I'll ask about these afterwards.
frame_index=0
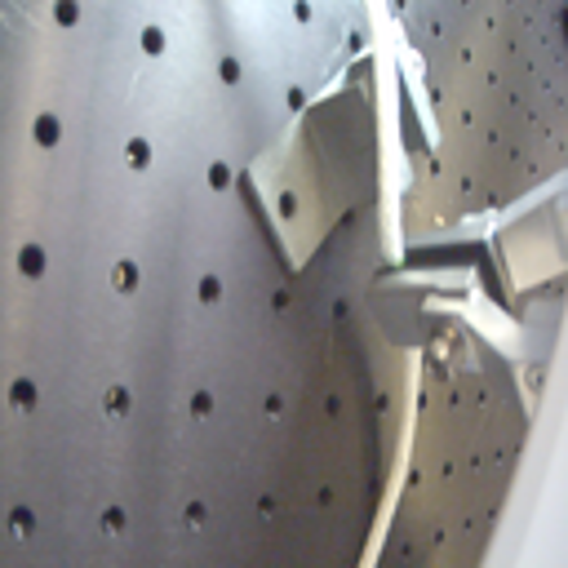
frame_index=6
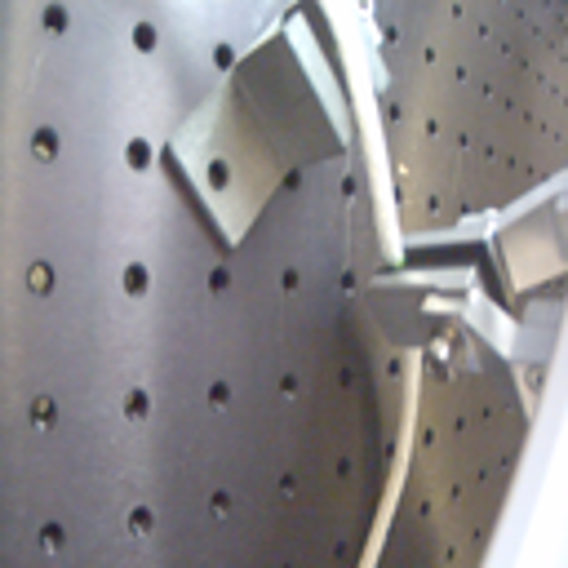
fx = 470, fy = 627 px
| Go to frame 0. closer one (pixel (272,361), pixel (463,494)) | pixel (272,361) |
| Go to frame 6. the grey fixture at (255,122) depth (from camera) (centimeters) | 13.7 |
